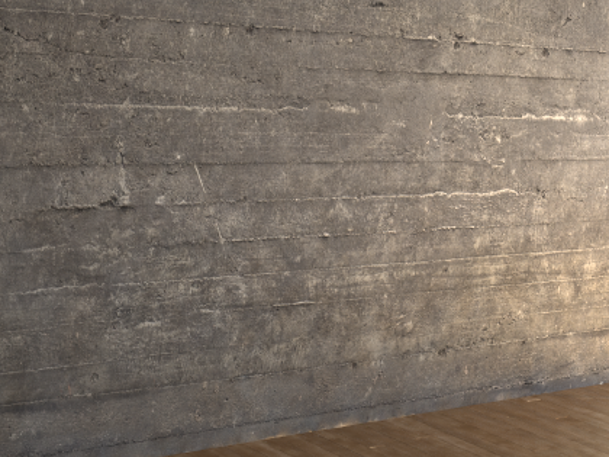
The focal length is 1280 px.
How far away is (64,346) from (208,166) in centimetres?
77

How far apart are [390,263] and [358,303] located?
0.21 m

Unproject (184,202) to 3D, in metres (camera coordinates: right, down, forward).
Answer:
(-0.40, -0.09, 4.32)

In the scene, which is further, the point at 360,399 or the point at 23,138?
the point at 360,399

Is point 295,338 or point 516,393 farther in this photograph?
point 516,393

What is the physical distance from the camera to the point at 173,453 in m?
4.46

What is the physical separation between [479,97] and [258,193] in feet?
3.65

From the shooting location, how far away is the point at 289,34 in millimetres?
4479

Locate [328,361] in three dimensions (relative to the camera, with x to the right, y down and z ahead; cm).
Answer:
(8, 49, 483)

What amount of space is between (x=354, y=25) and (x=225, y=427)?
59.3 inches

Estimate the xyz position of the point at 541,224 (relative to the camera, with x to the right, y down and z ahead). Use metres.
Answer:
(0.98, -0.02, 5.44)

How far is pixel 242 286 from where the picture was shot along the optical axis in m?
4.53

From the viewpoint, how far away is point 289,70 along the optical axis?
4.50 m

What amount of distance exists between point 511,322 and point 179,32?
203cm

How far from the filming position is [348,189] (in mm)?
4761

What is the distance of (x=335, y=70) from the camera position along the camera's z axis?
4635mm

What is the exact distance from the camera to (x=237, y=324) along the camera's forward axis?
454cm

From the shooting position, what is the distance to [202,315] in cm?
445

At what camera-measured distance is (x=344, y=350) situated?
4872 mm

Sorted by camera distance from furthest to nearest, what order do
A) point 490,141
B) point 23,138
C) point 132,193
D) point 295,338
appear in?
point 490,141, point 295,338, point 132,193, point 23,138

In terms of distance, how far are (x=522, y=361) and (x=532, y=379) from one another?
106 millimetres

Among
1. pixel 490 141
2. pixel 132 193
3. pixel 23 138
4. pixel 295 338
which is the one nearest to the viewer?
pixel 23 138

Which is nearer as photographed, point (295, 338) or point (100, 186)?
point (100, 186)
